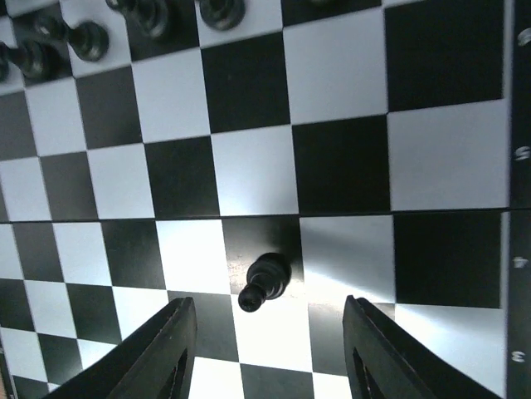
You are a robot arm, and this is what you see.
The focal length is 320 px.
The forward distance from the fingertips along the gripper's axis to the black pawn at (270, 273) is 1.0 inches.
